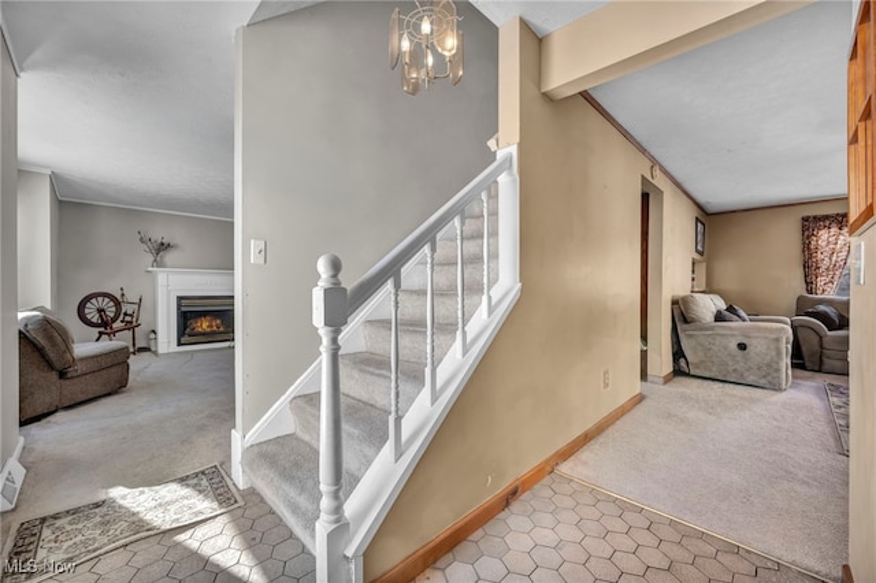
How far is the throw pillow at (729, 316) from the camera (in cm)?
413.5
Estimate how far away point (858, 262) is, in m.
1.078
